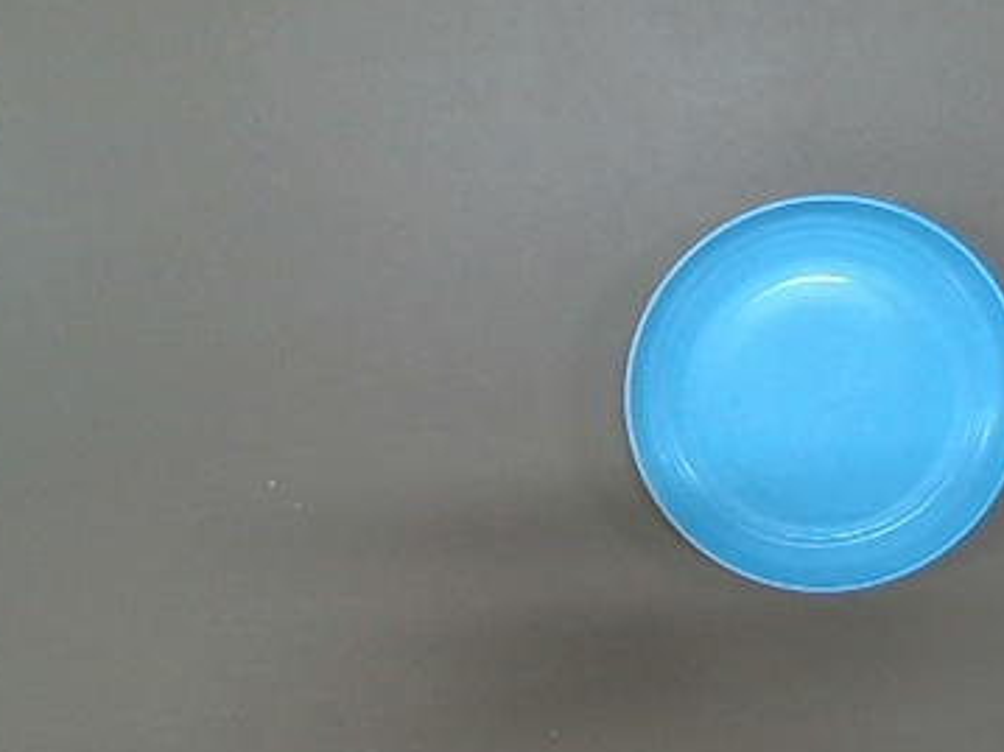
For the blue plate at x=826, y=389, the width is 7.7 in.
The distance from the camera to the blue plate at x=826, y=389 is 21.6 in.
